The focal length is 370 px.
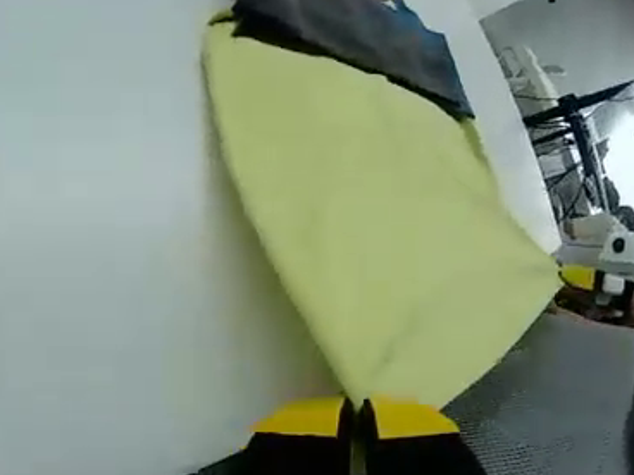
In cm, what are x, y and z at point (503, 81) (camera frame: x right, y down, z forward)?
(42.7, -36.9, 71.2)

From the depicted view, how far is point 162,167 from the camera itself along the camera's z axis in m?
0.152

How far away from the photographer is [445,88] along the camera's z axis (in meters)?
0.364

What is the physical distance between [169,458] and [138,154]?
12.9cm

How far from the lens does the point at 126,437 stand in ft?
0.363

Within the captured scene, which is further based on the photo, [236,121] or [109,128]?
[236,121]

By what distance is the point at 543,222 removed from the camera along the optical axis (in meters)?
0.592

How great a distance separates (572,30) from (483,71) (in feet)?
15.878

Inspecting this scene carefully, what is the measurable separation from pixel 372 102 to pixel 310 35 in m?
0.068

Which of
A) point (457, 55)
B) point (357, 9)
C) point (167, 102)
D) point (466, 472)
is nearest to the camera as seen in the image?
point (466, 472)

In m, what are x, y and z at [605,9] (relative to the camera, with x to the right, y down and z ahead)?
(3.743, -3.137, 2.952)

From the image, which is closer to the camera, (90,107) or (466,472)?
(466,472)

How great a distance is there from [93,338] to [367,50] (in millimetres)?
284

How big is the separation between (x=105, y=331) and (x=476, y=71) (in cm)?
65.1

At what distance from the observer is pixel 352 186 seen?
20.1 centimetres

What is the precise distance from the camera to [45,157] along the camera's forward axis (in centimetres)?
11.5

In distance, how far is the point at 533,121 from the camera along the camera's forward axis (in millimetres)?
932

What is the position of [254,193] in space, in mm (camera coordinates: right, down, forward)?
(-30, -20, 168)

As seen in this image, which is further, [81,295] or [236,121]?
[236,121]

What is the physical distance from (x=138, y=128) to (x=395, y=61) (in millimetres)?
251

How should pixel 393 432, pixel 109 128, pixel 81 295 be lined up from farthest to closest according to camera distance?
pixel 109 128 → pixel 81 295 → pixel 393 432

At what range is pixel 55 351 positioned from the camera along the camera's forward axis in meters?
0.103

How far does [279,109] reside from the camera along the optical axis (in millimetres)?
191
